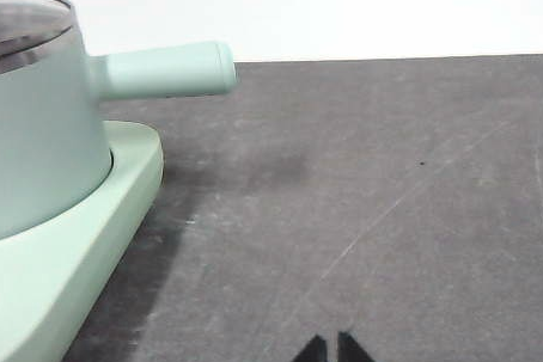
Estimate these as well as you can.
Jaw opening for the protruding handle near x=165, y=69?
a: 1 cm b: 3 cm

b

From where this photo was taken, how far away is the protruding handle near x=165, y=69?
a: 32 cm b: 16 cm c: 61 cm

a

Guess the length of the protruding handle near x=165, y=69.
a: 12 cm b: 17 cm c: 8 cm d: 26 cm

c

